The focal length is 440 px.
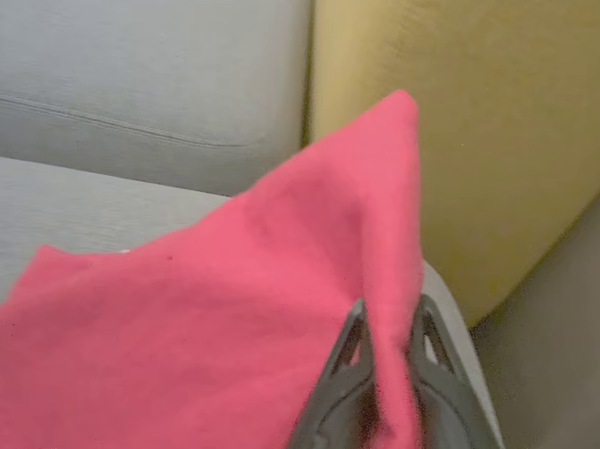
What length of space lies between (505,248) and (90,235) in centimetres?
40.9

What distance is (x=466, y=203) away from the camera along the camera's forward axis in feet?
1.431

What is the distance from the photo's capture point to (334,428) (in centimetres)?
6.6

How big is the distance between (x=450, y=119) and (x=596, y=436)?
438mm

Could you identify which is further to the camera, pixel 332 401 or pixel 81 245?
pixel 81 245

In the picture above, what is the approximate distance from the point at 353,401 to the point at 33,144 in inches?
17.93

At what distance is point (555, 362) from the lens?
1.550 feet

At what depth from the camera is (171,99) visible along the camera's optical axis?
19.18 inches

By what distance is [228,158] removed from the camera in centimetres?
47.7

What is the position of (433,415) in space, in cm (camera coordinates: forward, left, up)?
(6.5, -2.1, -3.0)

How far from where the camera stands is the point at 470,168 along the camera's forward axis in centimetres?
40.8

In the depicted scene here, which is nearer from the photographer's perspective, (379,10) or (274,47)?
(379,10)

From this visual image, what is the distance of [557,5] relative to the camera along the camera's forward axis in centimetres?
31.5

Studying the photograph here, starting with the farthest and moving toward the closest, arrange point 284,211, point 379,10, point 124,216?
point 379,10
point 124,216
point 284,211

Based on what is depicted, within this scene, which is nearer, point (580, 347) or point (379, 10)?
point (379, 10)

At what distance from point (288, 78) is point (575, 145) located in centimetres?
39.1

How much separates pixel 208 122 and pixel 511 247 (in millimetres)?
357

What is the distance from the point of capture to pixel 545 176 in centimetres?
41.0

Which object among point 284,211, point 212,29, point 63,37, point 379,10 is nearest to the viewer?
point 284,211

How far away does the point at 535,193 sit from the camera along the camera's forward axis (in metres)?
0.425

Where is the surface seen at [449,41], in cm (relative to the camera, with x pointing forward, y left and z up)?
(34.4, -11.6, 14.3)

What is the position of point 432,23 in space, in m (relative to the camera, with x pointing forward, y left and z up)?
(0.343, -0.102, 0.155)

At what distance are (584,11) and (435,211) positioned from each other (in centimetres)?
21.0
